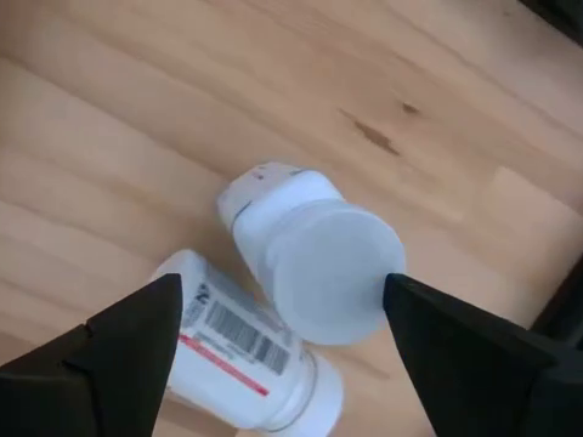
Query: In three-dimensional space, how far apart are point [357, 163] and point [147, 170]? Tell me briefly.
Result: 98 mm
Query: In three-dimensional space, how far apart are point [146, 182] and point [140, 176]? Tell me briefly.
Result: 4 mm
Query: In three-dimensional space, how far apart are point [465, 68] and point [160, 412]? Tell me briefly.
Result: 228 mm
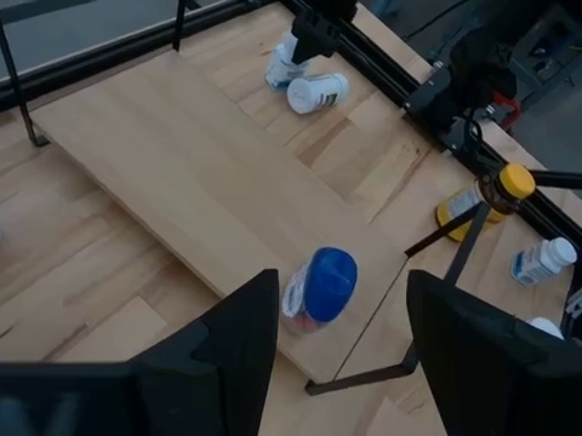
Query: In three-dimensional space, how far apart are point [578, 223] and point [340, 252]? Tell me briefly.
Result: 665 mm
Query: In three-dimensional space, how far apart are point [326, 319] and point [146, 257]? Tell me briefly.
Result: 209 mm
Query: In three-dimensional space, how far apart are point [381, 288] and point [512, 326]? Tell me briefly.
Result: 391 mm
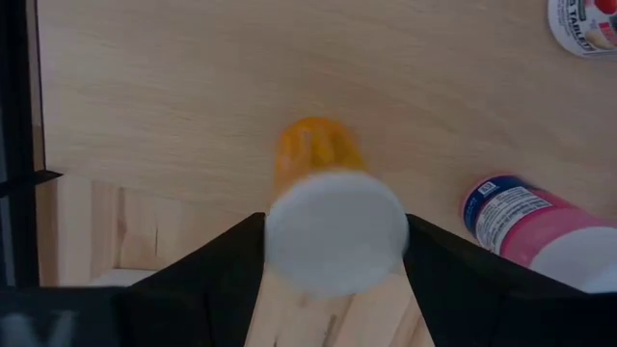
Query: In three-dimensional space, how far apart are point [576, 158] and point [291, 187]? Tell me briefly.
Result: 149 mm
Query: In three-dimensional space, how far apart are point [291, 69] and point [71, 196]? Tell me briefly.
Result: 197 mm
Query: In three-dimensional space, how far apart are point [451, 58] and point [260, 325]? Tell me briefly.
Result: 238 mm
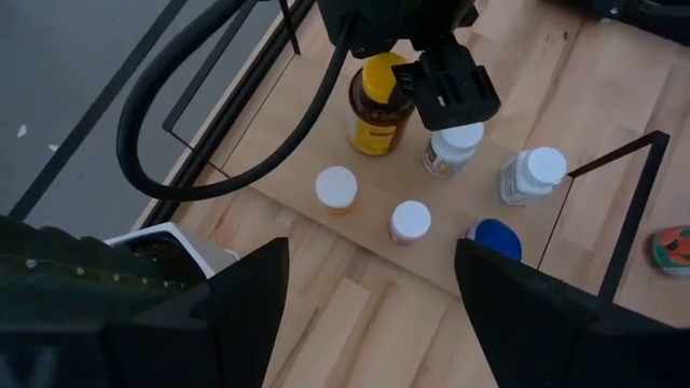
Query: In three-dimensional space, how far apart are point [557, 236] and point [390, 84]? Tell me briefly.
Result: 318 mm
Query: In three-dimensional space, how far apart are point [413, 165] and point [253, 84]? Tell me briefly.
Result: 270 mm
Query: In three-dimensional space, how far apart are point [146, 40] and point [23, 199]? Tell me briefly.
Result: 848 mm
